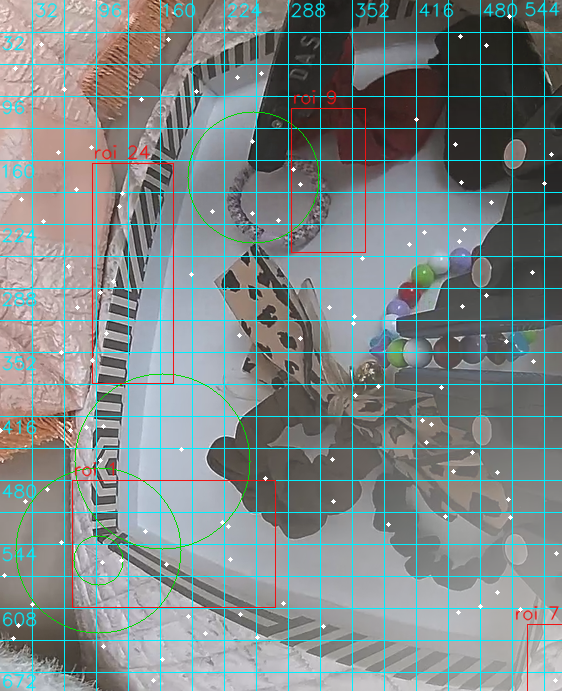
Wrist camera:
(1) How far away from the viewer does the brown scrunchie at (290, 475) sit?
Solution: Around 13.2 cm
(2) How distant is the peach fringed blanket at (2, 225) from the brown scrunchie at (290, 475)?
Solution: Around 27.2 cm
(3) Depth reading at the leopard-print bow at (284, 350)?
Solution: Around 15.0 cm
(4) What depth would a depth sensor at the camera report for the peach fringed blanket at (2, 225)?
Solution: Around 22.6 cm
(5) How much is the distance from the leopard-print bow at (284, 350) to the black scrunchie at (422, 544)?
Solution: Around 9.3 cm
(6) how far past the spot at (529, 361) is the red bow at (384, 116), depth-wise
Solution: Around 3.6 cm
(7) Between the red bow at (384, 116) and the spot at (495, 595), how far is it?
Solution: Around 22.2 cm
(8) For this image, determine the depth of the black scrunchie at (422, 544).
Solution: Around 12.5 cm
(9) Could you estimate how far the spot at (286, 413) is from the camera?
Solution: Around 14.8 cm
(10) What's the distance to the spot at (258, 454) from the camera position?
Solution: Around 14.3 cm
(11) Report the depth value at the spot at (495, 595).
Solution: Around 11.2 cm
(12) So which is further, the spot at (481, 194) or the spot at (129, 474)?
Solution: The spot at (129, 474)
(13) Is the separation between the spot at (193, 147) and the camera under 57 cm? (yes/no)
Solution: Yes
